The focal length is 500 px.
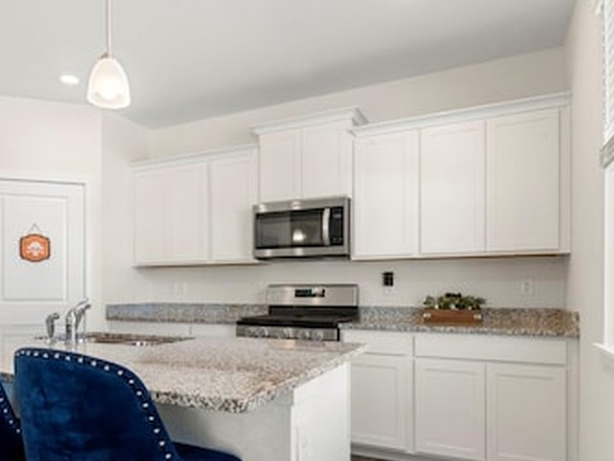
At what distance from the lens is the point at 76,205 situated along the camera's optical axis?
4.16m

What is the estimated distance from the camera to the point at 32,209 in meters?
3.98

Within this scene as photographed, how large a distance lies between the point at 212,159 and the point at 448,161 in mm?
1894

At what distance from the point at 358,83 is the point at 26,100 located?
2.75m

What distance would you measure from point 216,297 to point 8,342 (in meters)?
2.65

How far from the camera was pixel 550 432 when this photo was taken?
293 centimetres

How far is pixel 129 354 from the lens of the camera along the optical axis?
161 cm

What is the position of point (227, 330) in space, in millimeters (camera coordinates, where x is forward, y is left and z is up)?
(3775, 634, -795)

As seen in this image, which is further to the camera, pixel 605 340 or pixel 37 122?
pixel 37 122

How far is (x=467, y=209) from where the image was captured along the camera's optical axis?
351 centimetres

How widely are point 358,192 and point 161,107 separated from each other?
196cm

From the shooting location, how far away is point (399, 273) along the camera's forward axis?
3922 millimetres

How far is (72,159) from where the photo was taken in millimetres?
4210

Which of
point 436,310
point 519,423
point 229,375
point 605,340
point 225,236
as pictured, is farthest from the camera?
point 225,236

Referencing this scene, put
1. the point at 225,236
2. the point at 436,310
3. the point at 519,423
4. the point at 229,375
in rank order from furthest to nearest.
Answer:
the point at 225,236
the point at 436,310
the point at 519,423
the point at 229,375

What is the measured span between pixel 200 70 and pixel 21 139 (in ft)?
5.50

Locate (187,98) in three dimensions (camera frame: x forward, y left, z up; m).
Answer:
(4.27, 1.04, 1.10)

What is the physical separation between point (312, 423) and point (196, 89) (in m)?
3.23

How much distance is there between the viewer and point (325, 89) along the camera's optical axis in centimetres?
425

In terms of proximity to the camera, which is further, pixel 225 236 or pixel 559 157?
pixel 225 236

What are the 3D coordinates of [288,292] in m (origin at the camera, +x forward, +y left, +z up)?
(4.15, 0.18, -0.53)

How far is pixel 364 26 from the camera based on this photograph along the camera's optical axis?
3303 millimetres

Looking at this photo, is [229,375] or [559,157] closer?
[229,375]
